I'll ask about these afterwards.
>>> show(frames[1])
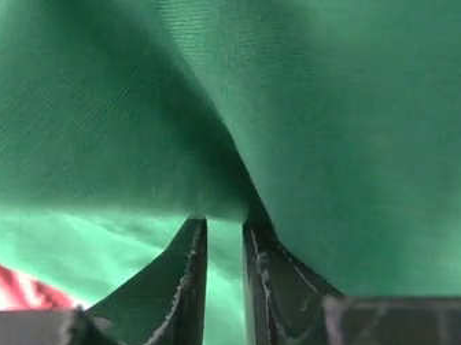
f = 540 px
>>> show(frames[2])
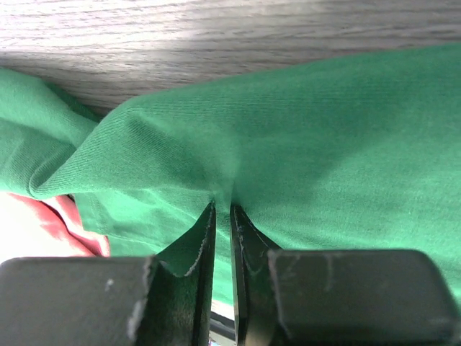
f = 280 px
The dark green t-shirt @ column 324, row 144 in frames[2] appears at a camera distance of 93 mm.
